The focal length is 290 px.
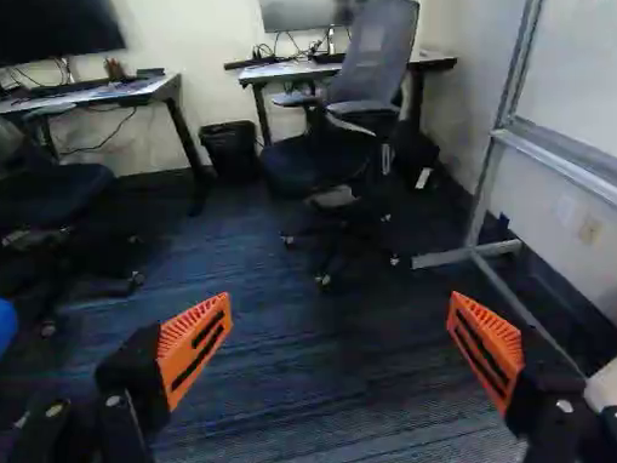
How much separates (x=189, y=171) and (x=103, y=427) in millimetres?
2512

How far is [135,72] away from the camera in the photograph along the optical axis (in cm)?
195.8

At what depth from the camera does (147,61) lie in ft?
6.300

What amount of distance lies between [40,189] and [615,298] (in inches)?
87.40

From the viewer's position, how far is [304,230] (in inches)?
66.20

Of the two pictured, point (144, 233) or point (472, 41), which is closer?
point (472, 41)

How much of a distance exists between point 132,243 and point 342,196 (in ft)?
4.213

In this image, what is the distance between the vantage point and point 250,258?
1566mm

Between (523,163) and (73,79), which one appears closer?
(523,163)

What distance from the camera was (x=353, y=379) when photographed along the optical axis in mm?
1002

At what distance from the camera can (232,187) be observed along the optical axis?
2.232 meters

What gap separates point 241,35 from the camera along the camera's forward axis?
1862mm

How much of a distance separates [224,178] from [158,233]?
0.641 metres

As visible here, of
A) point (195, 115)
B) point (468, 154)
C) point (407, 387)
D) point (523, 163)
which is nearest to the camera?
point (407, 387)

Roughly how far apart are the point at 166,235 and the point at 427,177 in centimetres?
168.0

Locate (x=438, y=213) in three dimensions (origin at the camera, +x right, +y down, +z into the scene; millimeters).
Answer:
(790, -109, 1710)

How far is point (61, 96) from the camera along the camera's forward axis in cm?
170.5

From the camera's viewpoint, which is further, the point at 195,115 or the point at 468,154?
the point at 195,115

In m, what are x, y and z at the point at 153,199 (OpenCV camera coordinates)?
(-1.119, -0.233, 2.200)

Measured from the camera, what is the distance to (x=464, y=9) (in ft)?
4.842

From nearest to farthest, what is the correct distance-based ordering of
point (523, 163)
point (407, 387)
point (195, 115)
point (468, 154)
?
point (407, 387)
point (523, 163)
point (468, 154)
point (195, 115)

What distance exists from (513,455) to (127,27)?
2696 millimetres

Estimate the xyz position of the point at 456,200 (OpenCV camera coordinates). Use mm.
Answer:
(936, -198, 1768)
